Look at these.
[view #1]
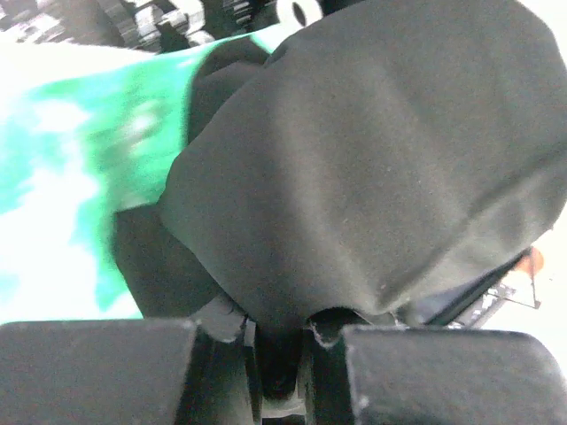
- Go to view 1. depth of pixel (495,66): 4 inches
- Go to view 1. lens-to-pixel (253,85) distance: 4 inches
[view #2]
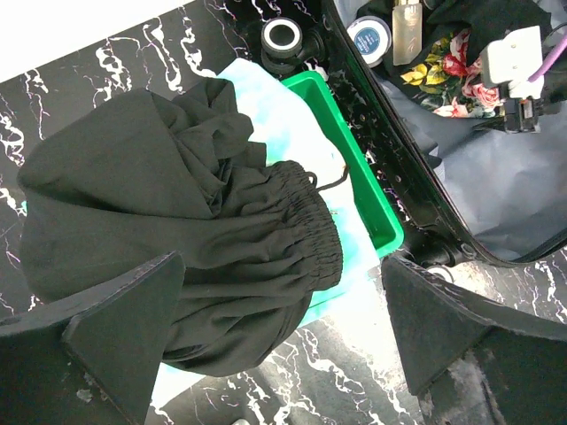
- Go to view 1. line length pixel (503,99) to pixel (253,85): 3 inches
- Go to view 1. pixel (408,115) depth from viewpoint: 4 inches
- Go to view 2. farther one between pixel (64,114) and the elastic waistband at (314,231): pixel (64,114)
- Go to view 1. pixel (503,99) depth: 4 inches
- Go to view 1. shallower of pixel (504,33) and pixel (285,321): pixel (285,321)
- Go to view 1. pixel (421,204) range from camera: 4 inches
